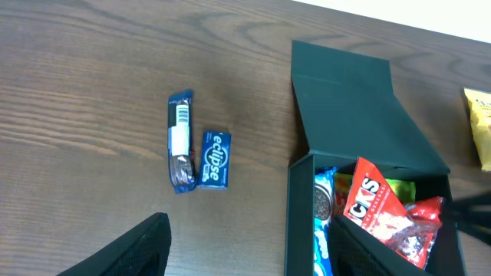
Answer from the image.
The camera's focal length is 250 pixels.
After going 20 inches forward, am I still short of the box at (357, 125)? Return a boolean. false
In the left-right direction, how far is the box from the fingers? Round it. right: 6 inches
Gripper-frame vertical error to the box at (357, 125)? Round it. down: 3 inches
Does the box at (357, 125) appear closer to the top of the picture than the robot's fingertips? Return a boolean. true
